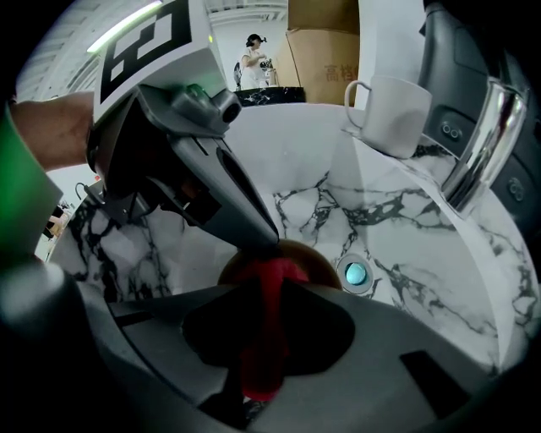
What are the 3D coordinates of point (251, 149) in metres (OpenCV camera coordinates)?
(-0.034, -0.111, 0.199)

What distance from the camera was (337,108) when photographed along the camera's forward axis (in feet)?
0.524

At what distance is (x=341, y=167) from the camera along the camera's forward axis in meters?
0.212

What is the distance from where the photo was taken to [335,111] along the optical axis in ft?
0.536

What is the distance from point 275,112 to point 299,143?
0.067 metres

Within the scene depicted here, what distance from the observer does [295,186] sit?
0.906ft

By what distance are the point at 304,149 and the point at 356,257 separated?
0.204 metres

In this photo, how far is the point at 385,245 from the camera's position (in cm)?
14.1

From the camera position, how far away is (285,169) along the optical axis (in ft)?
0.787

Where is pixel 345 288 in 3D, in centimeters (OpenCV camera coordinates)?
(10.2, 10.1, 14.8)

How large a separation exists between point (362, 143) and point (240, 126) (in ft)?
0.597

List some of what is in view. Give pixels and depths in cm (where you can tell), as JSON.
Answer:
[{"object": "red cloth", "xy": [273, 309], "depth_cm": 8.7}, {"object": "chrome tap", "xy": [481, 145]}, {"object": "white mug", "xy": [394, 110]}, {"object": "small brown bowl", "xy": [319, 260]}, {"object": "marble sink", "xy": [406, 246]}, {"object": "teal drain plug", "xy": [354, 273], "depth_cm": 16.0}]

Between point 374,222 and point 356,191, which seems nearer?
point 374,222

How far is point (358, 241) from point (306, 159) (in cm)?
17.7

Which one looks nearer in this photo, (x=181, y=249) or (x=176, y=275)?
(x=176, y=275)

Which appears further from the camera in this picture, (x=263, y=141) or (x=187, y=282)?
(x=263, y=141)

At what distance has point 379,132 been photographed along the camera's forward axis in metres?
0.111

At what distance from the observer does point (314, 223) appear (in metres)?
0.221
